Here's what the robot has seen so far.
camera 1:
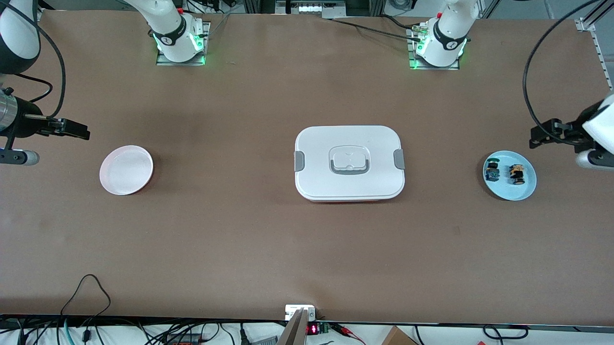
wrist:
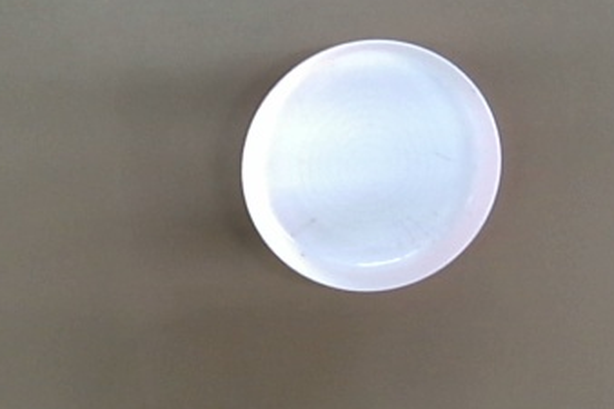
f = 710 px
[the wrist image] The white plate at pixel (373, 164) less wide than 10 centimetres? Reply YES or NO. NO
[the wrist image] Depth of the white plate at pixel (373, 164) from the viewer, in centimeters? roughly 51.5 centimetres
